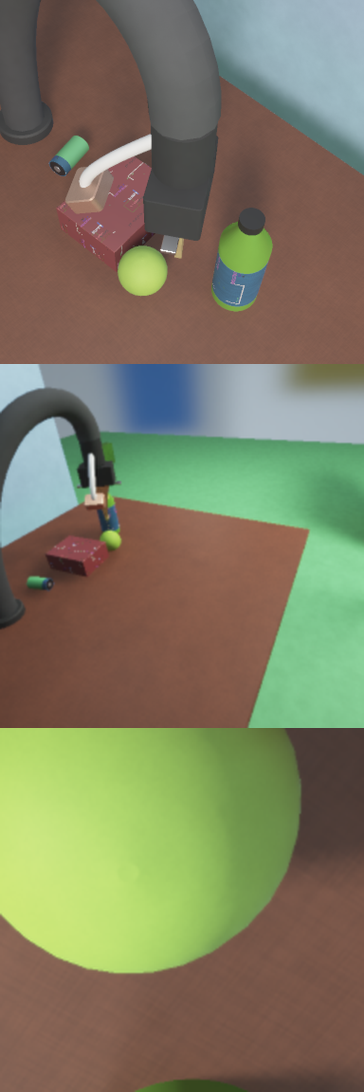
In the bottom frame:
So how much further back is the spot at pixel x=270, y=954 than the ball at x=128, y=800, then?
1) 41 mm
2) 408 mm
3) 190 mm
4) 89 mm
4
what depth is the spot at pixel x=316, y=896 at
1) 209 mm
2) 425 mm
1
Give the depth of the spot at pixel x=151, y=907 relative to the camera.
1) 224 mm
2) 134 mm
2
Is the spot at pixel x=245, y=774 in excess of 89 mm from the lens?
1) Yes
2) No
1
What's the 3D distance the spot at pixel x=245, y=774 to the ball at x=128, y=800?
21 mm
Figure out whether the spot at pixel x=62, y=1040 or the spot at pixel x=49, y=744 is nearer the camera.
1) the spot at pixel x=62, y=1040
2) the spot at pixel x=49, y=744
2
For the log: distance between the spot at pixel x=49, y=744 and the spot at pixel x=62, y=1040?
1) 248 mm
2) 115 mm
2
